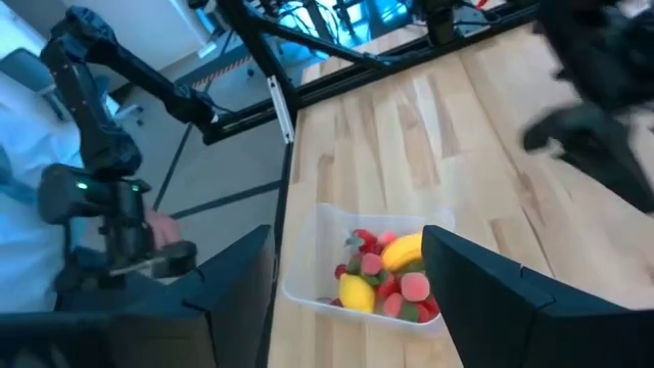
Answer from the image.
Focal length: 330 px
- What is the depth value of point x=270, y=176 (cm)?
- about 210.1 centimetres
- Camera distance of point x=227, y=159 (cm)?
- about 244.3 centimetres
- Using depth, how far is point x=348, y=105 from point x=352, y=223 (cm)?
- about 31.1 centimetres
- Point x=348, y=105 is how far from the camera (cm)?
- about 73.4 centimetres
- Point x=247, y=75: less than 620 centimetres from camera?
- yes
